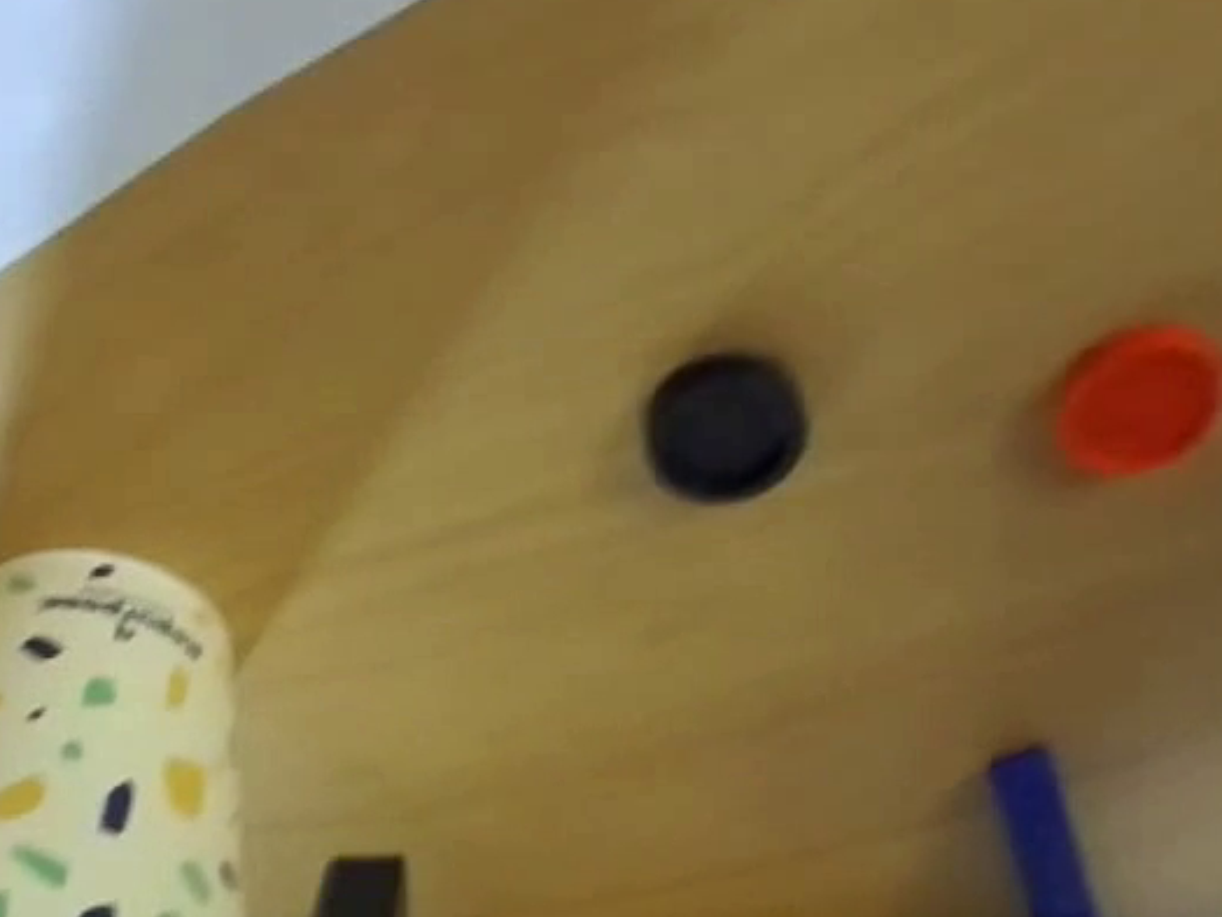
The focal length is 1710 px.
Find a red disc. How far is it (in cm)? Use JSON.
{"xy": [1141, 397], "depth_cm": 32.7}
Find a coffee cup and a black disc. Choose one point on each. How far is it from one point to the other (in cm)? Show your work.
Coffee cup: pixel (57, 810), depth ≈ 29.6 cm
Black disc: pixel (728, 428), depth ≈ 32.5 cm
Gap in the image plane ≈ 13.8 cm
Depth gap = 32.5 − 29.6 = 2.9 cm
Total distance = √(gap in the image plane² + depth gap²) = √(13.8² + 2.9²) = 14.1 cm
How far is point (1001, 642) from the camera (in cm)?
38.5
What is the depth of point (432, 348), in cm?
31.9
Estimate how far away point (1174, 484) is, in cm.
35.2
